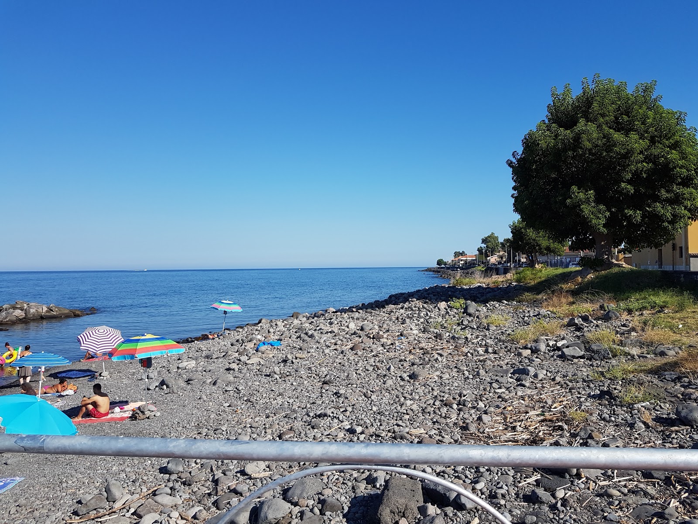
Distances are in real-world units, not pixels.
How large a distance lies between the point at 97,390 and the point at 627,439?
9.66 meters

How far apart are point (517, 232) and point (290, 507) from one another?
2289 inches

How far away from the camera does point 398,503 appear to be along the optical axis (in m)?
4.34

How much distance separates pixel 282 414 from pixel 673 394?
20.0 ft

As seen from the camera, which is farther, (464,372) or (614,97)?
(614,97)

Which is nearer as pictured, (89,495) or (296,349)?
(89,495)

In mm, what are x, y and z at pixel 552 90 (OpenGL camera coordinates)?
(9212, 7767, -20703)

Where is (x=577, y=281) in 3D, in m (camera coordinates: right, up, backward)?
(10.11, -0.86, -20.16)

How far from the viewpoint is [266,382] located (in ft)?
34.3

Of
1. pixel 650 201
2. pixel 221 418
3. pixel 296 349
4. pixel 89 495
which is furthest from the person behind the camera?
pixel 650 201

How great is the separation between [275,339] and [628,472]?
12357 millimetres

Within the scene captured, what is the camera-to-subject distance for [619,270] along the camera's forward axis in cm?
1944

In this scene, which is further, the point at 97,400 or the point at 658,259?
the point at 658,259

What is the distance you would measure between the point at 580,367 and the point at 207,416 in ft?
23.5

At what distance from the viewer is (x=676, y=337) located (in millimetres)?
9898

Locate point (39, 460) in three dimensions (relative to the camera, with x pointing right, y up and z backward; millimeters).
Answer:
(-4698, -2999, -6918)

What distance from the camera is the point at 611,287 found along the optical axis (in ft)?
56.0

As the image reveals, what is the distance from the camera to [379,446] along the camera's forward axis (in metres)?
1.47

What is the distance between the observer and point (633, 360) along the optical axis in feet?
28.9

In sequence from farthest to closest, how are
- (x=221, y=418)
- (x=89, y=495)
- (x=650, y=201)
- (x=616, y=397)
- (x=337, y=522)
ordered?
(x=650, y=201) > (x=221, y=418) > (x=616, y=397) > (x=89, y=495) > (x=337, y=522)

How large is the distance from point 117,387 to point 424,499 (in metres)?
10.1

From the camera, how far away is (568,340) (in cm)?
1068

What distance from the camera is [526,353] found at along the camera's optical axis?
10.2 m
